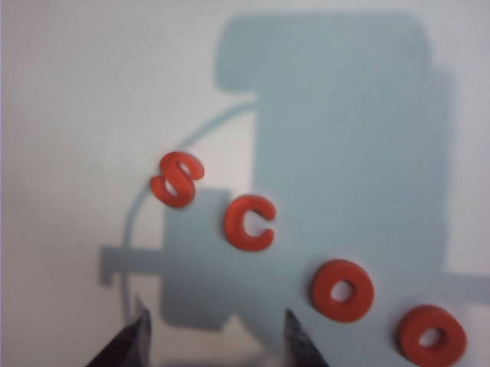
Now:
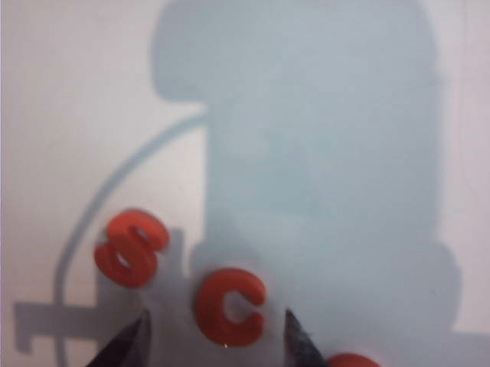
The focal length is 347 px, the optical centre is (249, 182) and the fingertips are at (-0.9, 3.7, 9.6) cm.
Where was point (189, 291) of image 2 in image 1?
[218, 212]
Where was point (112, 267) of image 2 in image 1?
[162, 192]
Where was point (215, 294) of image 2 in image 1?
[238, 212]
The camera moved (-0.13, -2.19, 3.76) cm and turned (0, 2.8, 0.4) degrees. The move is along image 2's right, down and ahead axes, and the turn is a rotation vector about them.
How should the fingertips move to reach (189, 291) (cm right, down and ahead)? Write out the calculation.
Same point in image 1: (218, 212)
Lens distortion: small
Corrected for the turn = (218, 212) rotated by (0, -2.8, -0.4) degrees = (201, 212)
Parallax in y = 212 - 291 = -79 px
Pixels from centre = 212 - 182 = 30 px
Depth = (focal length · move down - pixels from centre · move ahead) / parallax = (347 · (-2.19) - 30 · 3.76) / (-79) = (-759.93 - 112.8) / (-79) = -872.73 / (-79) = 11.0 cm
Right of the camera = (x - centre x) · depth / focal length = (189 - 249) · 11.0 / 347 = -1.9 cm
Down from the camera = (y - centre y) · depth / focal length = (291 - 182) · 11.0 / 347 = 3.5 cm
Offset = (right, down, depth) - fingertips = (-1.9, 3.5, 11.0) - (-0.9, 3.7, 9.6) = (-1.0, -0.2, 1.4) cm
Between the fingers? maybe
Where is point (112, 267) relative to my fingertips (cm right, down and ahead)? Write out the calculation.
Same point in image 1: (162, 192)
Lens distortion: small
Corrected for the turn = (162, 192) rotated by (0, -2.8, -0.4) degrees = (144, 193)
Parallax in y = 193 - 267 = -74 px
Pixels from centre = 193 - 182 = 11 px
Depth = (focal length · move down - pixels from centre · move ahead) / parallax = (347 · (-2.19) - 11 · 3.76) / (-74) = (-759.93 - 41.36) / (-74) = -801.29 / (-74) = 10.8 cm
Right of the camera = (x - centre x) · depth / focal length = (112 - 249) · 10.8 / 347 = -4.3 cm
Down from the camera = (y - centre y) · depth / focal length = (267 - 182) · 10.8 / 347 = 2.6 cm
Offset = (right, down, depth) - fingertips = (-4.3, 2.6, 10.8) - (-0.9, 3.7, 9.6) = (-3.4, -1.1, 1.2) cm
Between the fingers? no
